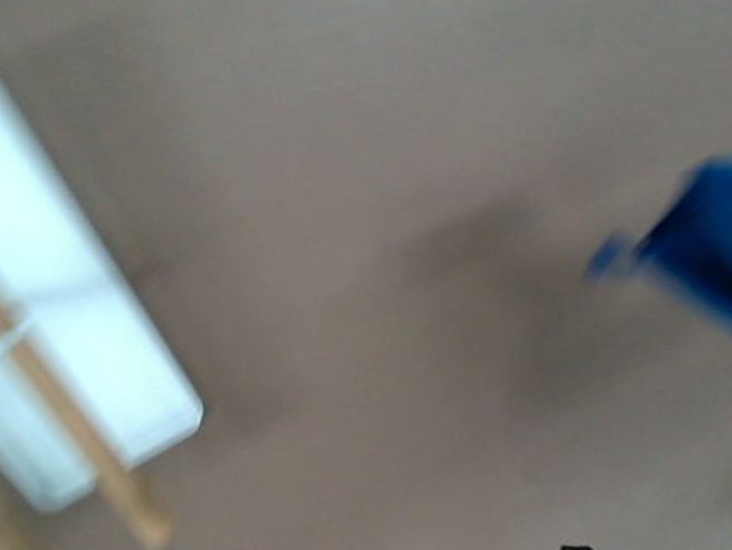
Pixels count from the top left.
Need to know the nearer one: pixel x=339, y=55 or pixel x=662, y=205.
pixel x=339, y=55
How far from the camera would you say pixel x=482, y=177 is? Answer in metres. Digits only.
0.423
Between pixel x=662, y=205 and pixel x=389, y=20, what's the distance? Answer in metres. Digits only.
0.242
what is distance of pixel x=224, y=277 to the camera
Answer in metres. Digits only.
0.392
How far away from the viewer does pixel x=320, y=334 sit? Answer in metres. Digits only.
0.418
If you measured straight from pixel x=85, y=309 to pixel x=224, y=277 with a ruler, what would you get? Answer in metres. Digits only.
0.077
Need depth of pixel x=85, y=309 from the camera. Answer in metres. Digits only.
0.371
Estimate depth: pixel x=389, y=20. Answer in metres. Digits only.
0.384
